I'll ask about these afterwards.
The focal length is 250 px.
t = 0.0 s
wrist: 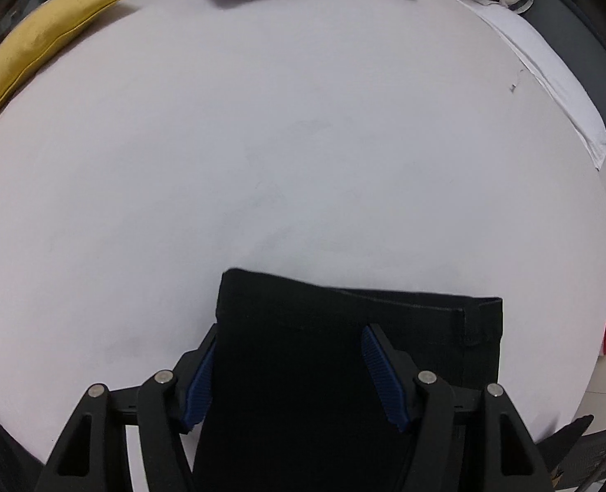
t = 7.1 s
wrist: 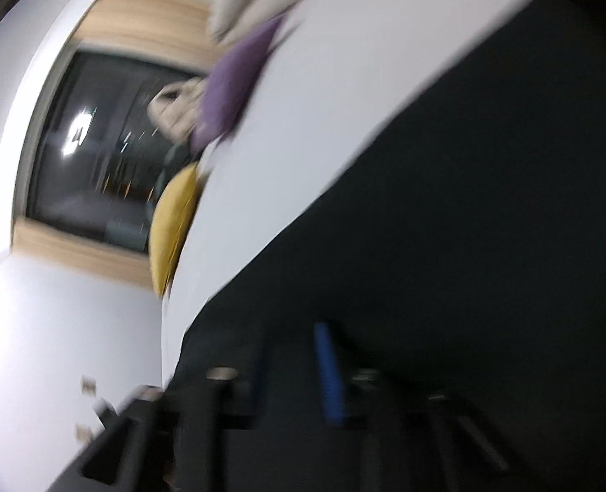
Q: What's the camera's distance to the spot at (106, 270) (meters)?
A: 1.930m.
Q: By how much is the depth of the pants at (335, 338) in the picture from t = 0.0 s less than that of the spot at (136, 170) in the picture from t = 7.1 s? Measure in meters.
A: 2.249m.
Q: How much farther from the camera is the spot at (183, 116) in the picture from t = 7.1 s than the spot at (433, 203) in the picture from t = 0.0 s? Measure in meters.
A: 1.522m.
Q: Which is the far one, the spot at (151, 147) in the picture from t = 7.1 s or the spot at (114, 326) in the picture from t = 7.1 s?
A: The spot at (151, 147) in the picture from t = 7.1 s.
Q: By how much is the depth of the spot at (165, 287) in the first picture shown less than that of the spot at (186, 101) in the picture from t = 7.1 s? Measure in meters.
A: 1.502m.
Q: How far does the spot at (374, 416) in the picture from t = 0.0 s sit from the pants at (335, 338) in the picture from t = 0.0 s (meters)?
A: 0.055m.
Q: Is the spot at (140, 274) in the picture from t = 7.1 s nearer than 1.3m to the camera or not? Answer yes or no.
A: No.
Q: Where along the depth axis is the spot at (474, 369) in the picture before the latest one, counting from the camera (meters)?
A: 0.130m.
